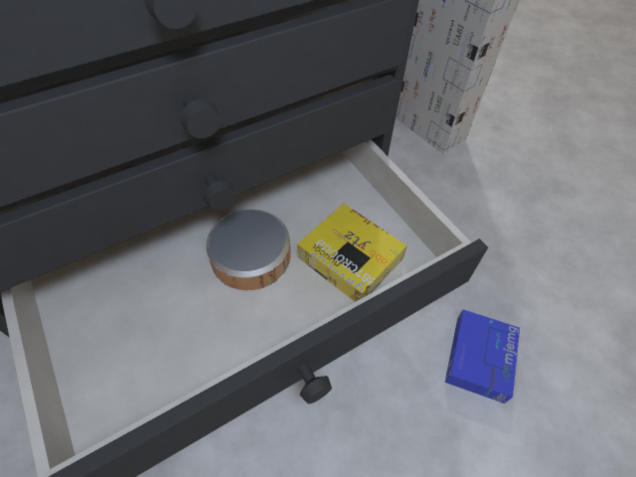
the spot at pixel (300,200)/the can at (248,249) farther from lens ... spot at pixel (300,200)
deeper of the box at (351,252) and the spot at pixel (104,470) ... box at (351,252)
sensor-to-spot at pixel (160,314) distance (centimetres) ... 42.8
